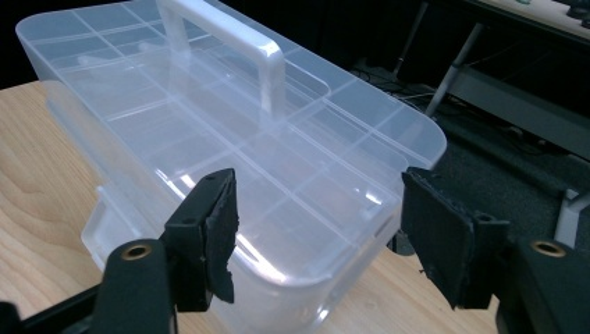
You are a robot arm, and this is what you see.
Input: For my depth test, please say which of the spot at pixel <571, 35> and the spot at pixel <68, 195> is the farther object.
[1] the spot at pixel <571, 35>
[2] the spot at pixel <68, 195>
Output: [1] the spot at pixel <571, 35>
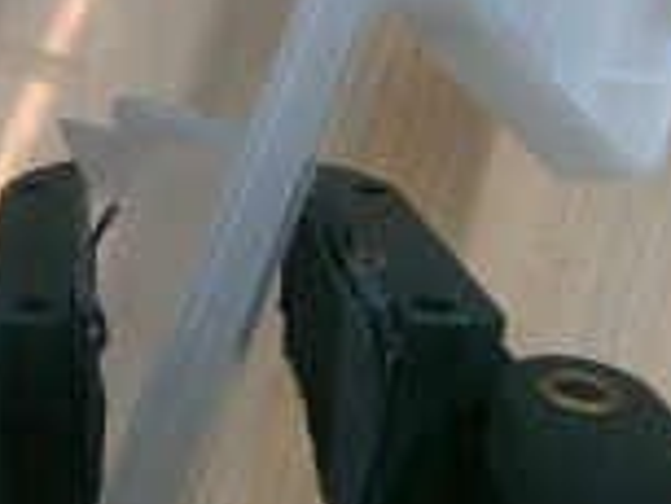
Input: For my depth test, please say which of the spot at pixel <19, 146> and the spot at pixel <453, 282> is the farther object.
[1] the spot at pixel <19, 146>
[2] the spot at pixel <453, 282>
Output: [1] the spot at pixel <19, 146>
